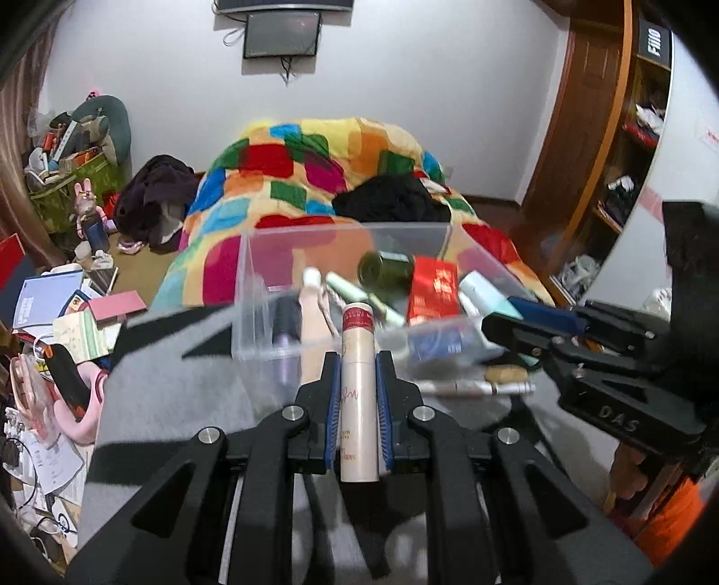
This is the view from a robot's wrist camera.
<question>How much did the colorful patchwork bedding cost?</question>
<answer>I can't tell the price of the bedding from a photo.</answer>
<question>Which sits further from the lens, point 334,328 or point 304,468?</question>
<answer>Point 334,328</answer>
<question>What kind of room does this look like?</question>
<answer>A cluttered bedroom</answer>
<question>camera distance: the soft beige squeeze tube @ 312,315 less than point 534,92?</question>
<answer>Yes</answer>
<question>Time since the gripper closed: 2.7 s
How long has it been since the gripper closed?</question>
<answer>It has been 2.7 seconds since the gripper closed.</answer>
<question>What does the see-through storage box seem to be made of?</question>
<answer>Clear plastic</answer>
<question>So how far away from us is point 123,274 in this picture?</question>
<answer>0.605 m</answer>
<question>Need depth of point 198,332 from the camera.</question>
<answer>0.236 m</answer>
